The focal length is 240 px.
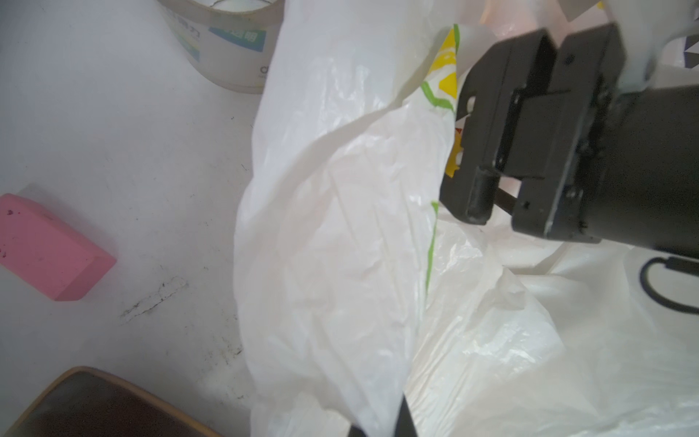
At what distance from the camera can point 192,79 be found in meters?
0.19

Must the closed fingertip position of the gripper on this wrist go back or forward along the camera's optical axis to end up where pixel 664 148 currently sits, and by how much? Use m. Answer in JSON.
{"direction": "back", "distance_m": 0.022}

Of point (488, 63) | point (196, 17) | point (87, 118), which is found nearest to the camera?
point (488, 63)

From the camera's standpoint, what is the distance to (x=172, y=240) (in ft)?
0.53

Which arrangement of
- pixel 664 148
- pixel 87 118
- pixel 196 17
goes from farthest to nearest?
pixel 87 118, pixel 196 17, pixel 664 148

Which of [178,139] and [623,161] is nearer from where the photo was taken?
[623,161]

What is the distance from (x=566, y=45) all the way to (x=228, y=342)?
0.21m

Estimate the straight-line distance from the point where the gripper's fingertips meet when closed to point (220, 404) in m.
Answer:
0.12

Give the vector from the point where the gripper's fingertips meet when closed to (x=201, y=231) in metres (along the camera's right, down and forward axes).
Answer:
(-0.118, -0.055, 0.073)

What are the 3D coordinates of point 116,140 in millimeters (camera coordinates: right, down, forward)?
(-178, -63, 168)

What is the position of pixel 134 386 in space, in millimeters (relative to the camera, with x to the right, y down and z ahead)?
(-129, 74, 130)

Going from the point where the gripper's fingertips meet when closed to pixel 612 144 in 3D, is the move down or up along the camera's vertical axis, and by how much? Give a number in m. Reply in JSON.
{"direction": "up", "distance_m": 0.080}

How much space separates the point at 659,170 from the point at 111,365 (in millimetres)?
265

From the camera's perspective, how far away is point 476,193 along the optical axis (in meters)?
0.09

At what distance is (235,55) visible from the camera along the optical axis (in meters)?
0.16

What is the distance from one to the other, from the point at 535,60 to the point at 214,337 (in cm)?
20.9

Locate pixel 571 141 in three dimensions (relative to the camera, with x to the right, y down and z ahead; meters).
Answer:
(0.059, -0.027, 0.073)

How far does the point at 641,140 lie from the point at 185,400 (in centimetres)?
24.2

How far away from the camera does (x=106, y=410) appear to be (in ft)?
0.40

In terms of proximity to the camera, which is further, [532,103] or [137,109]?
[137,109]

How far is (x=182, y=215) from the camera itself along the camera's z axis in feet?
0.55

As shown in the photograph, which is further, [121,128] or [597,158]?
[121,128]

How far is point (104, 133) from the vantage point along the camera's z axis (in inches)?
6.57

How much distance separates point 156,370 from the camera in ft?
0.48

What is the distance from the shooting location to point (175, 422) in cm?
12.8

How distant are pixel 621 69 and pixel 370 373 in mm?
119
